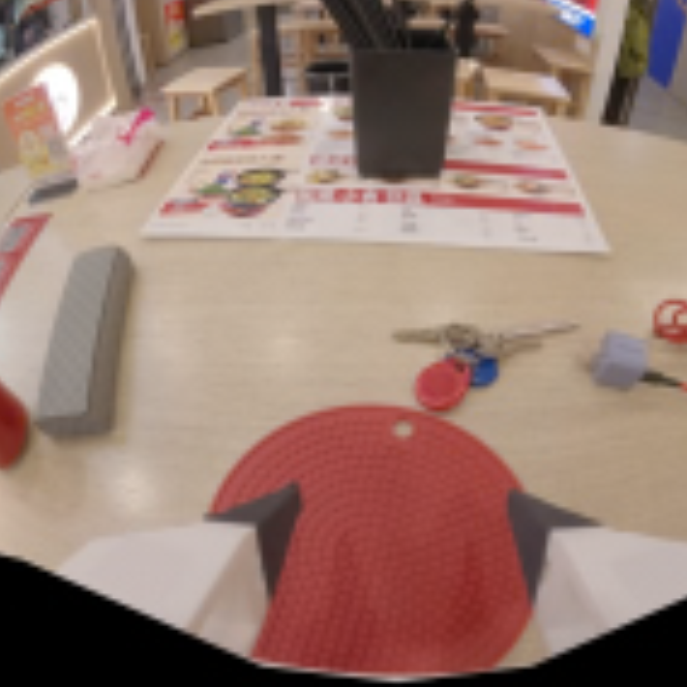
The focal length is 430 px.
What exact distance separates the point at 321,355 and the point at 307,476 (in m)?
0.081

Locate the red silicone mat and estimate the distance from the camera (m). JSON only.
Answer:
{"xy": [374, 510], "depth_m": 0.208}

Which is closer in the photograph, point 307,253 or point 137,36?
point 307,253

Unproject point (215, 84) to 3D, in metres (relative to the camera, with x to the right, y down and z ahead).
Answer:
(-0.562, -1.032, 1.439)

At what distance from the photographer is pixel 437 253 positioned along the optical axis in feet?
1.030

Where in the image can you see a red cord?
(679, 331)

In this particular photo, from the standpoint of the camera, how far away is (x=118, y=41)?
221.5 cm

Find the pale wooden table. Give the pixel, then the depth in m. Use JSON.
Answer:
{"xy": [292, 316], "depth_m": 0.290}

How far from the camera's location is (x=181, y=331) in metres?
0.290

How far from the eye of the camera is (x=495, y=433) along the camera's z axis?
0.750ft

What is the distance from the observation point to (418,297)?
290 mm

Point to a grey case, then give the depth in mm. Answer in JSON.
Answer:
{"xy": [84, 336], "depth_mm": 261}

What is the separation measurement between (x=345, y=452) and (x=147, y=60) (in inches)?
169.55

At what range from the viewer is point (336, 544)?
20.0 centimetres

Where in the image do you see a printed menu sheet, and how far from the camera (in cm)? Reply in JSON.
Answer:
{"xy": [389, 181], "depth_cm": 37.1}

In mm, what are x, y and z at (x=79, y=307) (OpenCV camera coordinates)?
(-204, -22, 277)

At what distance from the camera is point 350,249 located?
32.4 centimetres

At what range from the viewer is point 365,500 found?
0.212 m

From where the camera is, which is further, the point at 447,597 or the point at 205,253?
the point at 205,253

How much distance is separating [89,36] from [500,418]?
10.333 feet

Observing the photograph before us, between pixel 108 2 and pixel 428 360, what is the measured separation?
10.810 ft

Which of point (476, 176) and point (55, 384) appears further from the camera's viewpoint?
point (476, 176)
